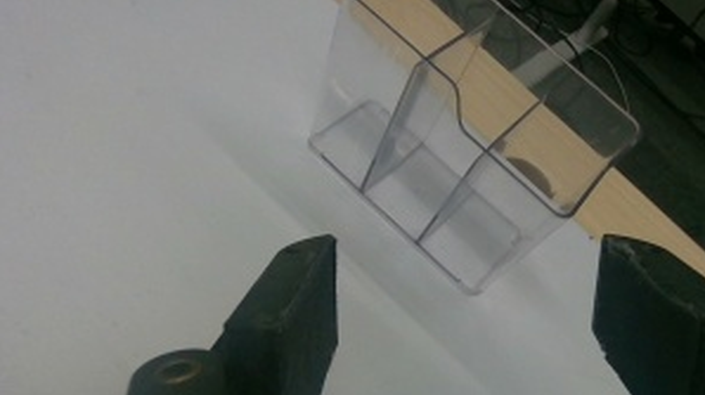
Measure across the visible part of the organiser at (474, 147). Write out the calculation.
Physical size ≈ 12.5 cm
Edges: (343, 4), (561, 221)
Apparent size = √((561 - 343)² + (221 - 4)²) = 308 px
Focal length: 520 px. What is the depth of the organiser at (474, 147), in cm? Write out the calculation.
Depth = focal length × physical size / apparent size = 520 × 12.5 / 308 = 21.1 cm
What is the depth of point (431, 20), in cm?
24.1
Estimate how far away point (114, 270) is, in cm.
21.9
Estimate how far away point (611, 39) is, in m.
1.630
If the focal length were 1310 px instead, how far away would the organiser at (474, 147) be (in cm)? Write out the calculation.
Depth = focal length × physical size / apparent size = 1310 × 12.5 / 308 = 53.2 cm
